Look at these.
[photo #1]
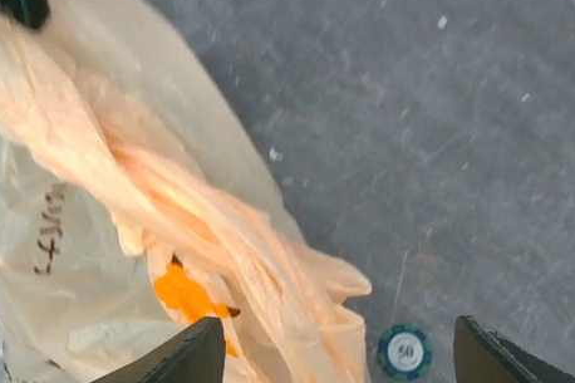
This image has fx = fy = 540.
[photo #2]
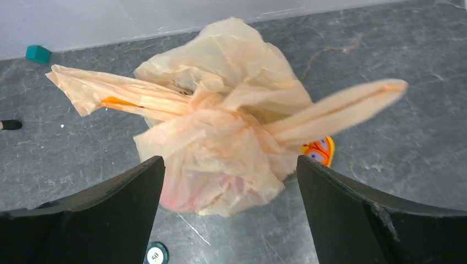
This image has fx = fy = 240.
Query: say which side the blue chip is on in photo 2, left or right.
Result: left
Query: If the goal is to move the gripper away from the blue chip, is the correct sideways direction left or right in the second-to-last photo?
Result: left
